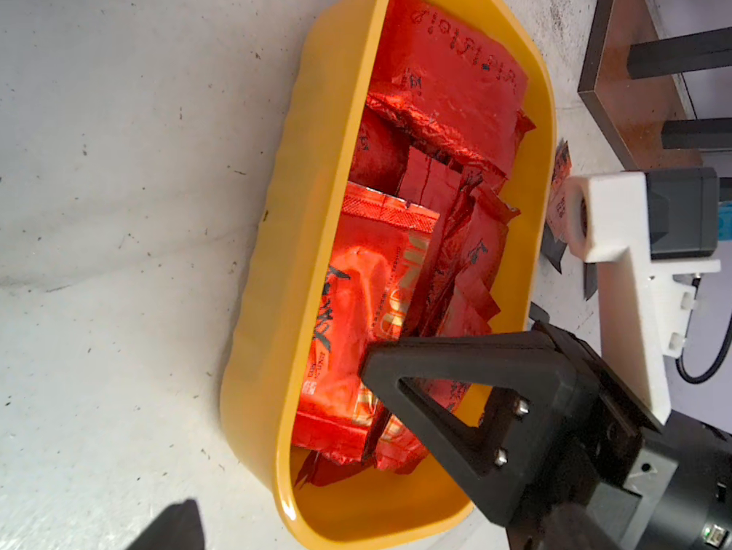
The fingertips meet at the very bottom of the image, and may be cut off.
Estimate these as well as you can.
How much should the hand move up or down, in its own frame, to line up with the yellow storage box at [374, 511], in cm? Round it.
11 cm down
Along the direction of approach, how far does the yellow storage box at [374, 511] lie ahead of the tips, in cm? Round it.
9 cm
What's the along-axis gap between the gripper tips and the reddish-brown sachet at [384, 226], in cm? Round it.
12 cm
